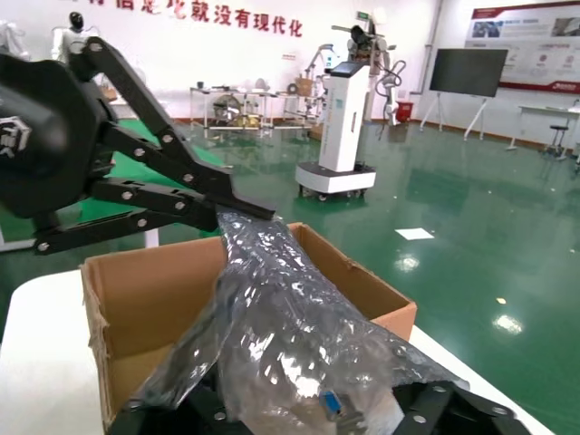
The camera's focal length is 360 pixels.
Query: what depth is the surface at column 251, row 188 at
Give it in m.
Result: Approximately 3.45m
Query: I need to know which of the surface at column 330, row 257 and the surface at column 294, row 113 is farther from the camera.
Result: The surface at column 294, row 113
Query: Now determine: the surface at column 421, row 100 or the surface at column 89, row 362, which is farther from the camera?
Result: The surface at column 421, row 100
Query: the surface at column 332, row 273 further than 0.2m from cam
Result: Yes
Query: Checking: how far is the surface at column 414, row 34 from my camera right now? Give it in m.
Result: Approximately 6.52m
